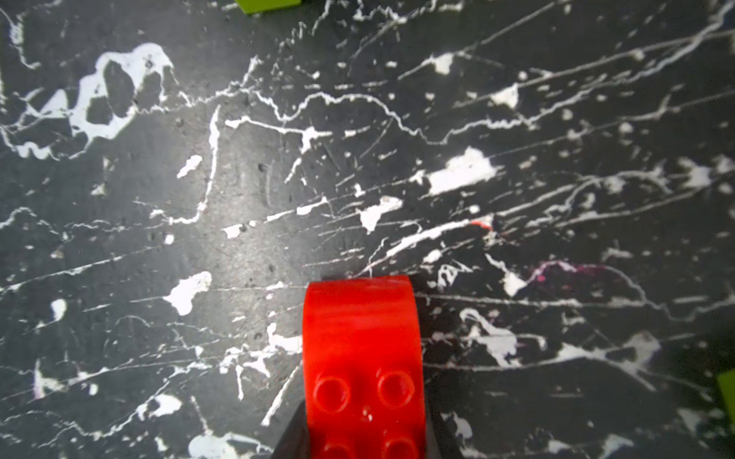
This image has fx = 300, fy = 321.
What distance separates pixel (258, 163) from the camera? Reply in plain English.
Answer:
Looks like 10.2 cm.
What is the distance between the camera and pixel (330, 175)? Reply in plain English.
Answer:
Pixel (330, 175) sits about 10.0 cm away.
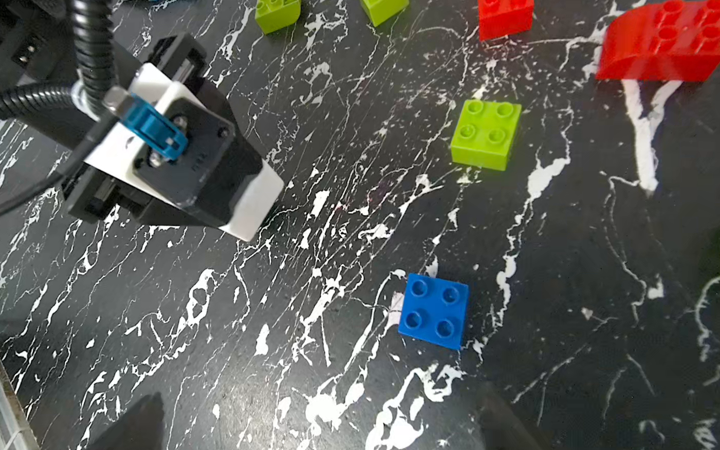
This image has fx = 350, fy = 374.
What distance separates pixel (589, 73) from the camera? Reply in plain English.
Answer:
Looks like 22.2 cm.
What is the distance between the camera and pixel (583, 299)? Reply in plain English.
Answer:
Pixel (583, 299) sits about 18.8 cm away.
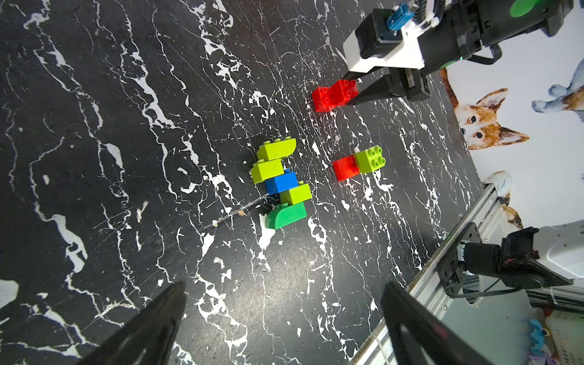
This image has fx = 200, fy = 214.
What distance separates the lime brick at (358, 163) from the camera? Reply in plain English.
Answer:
Looks like 31.6 cm.
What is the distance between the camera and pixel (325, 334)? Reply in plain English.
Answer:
Pixel (325, 334) sits about 28.2 cm away.
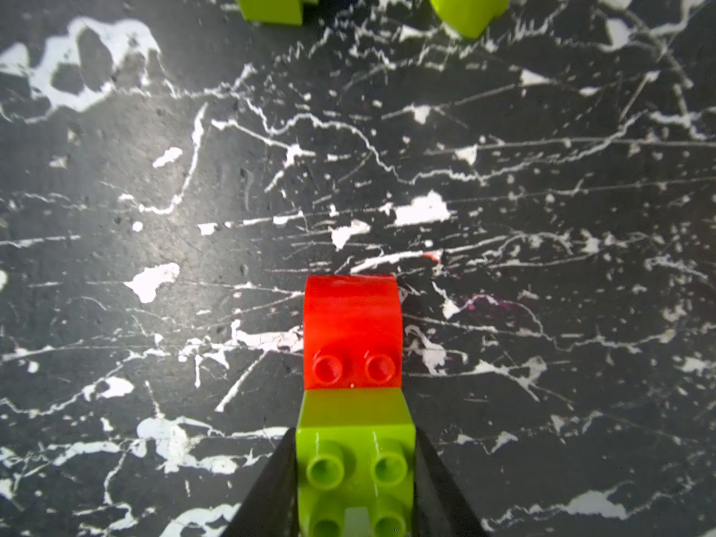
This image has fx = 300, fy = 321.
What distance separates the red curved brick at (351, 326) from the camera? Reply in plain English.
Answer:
Looks like 9.3 cm.
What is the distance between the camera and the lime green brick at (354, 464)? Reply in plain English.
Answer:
The lime green brick at (354, 464) sits about 7.8 cm away.
